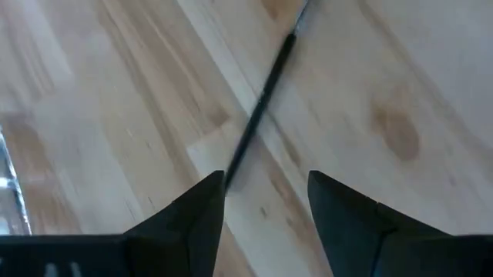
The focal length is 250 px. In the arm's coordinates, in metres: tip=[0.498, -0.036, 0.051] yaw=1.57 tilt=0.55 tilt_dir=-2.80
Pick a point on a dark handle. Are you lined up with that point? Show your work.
Dark handle: pixel (276, 71)
Where the gripper would land: (278, 184)
Error right in the picture ≈ 0.000 m
Error up in the picture ≈ 0.067 m
Picture right, in the arm's axes = (cos(yaw), sin(yaw)) = (cos(1.57), sin(1.57)) = (0.001, 1.000)
Picture up, in the arm's axes = (-sin(yaw), cos(yaw)) = (-1.000, 0.001)
Move = error right * picture right + error up * picture up = 0.000 * (0.001, 1.000) + 0.067 * (-1.000, 0.001) = (-0.067, 0.000) m
Target = tip + move = (0.498, -0.036) + (-0.067, 0.000) = (0.431, -0.036) m
Length of the move = sqrt((-0.067)^2 + 0.000^2) = 0.067 m
Lined up (within 0.02 m)? 0.067 >= 0.02, so no
